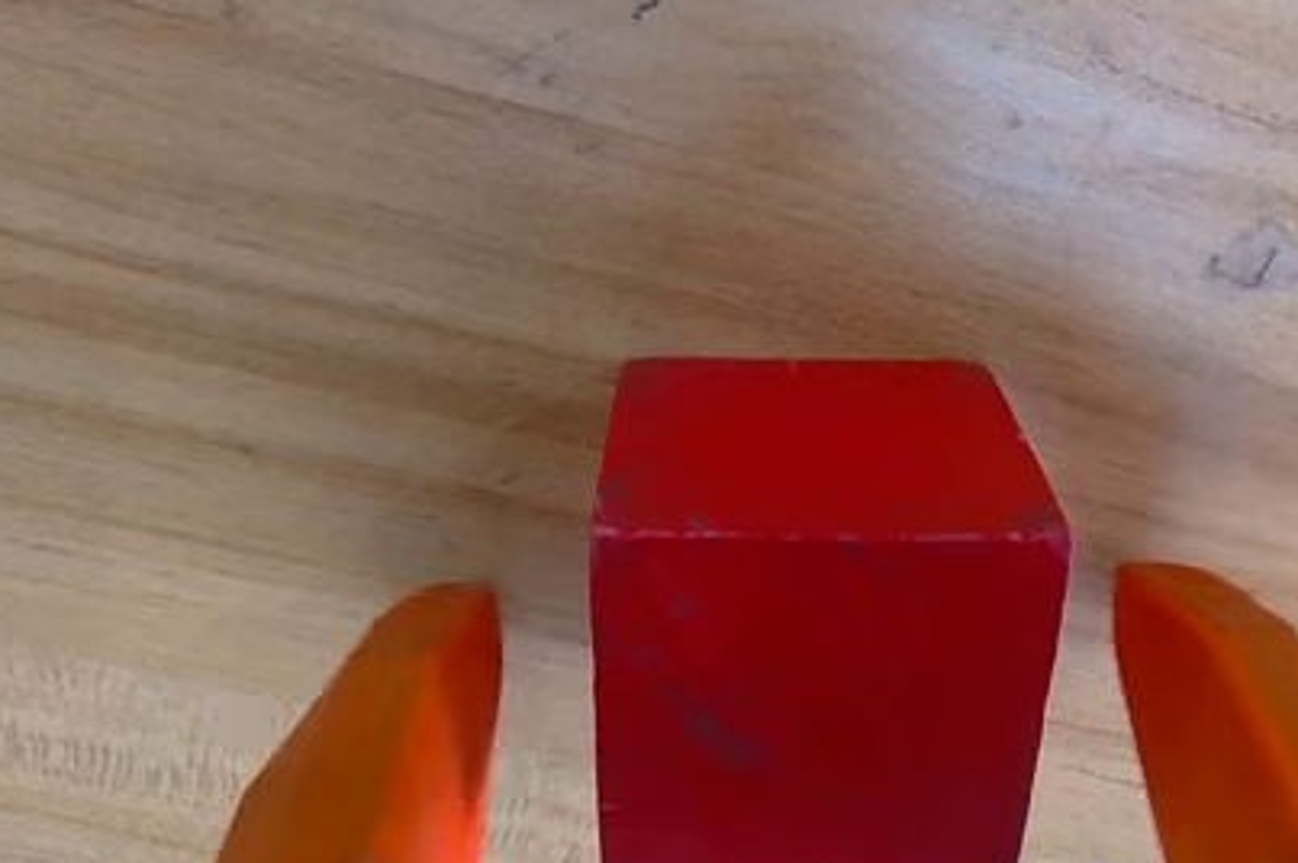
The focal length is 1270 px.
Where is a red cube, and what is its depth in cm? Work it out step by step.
Location: (816, 687)
Edges: (594, 626), (1061, 626)
Size in pixels = 1061 − 594 = 467 px
Real size ≈ 3.9 cm
Distance = focal length × real size / size in pixels = 1270 × 3.9 / 467 = 10.6 cm
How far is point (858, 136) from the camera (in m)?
0.13
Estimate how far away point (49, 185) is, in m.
0.13
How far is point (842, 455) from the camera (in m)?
0.12
